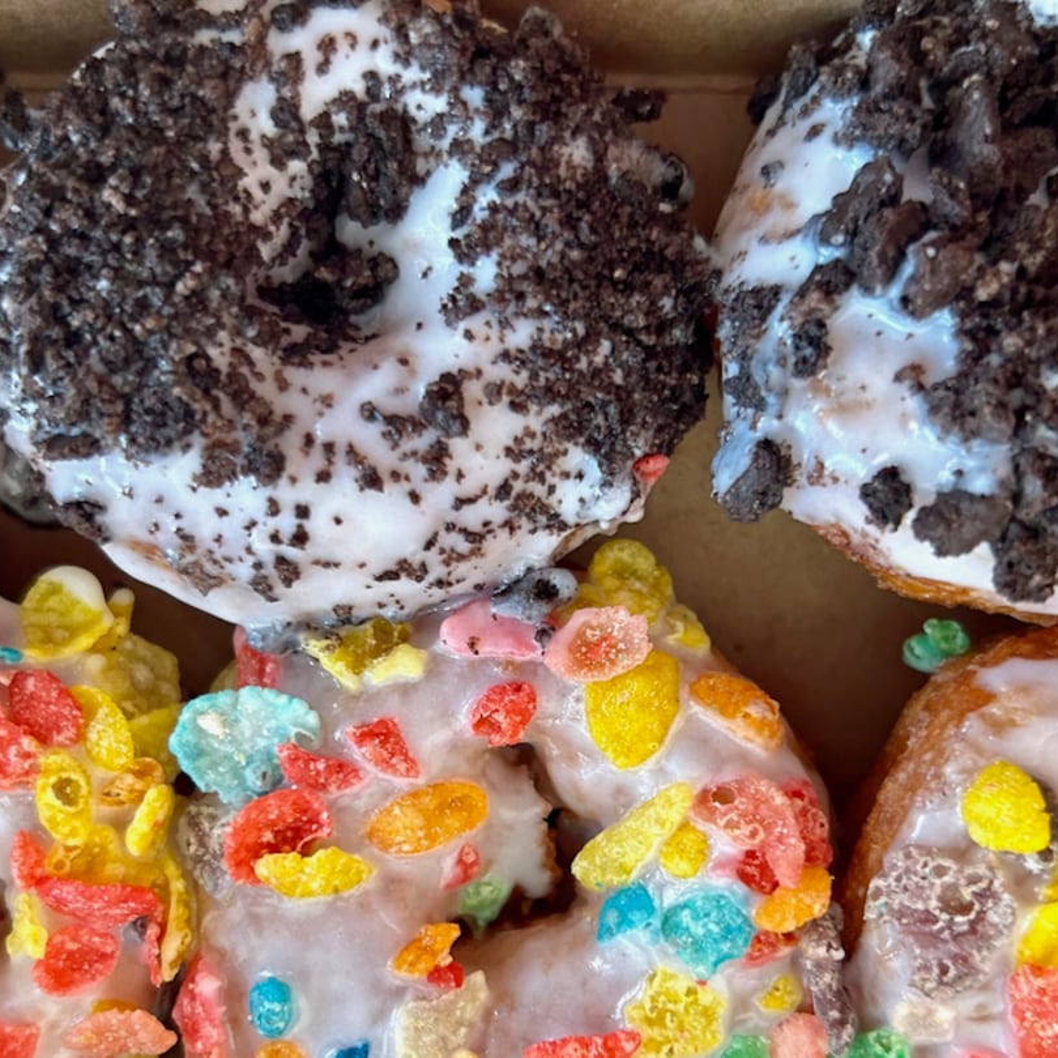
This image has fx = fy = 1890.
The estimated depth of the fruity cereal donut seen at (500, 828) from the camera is 273 mm.
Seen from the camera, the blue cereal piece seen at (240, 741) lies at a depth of 262 mm.
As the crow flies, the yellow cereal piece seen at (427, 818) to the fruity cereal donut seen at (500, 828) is 16 mm.
